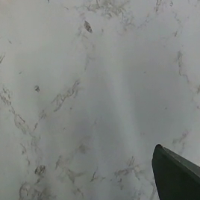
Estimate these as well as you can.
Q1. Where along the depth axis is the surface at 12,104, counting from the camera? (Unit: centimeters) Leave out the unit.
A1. 30.4

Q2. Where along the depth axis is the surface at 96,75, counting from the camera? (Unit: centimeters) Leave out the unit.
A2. 28.6

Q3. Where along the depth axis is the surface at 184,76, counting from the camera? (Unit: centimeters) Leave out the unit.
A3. 26.7

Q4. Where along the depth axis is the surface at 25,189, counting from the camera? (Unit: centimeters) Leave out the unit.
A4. 29.2

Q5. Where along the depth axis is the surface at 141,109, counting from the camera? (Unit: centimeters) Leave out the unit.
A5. 27.3

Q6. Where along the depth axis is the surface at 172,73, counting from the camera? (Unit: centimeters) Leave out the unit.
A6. 27.0

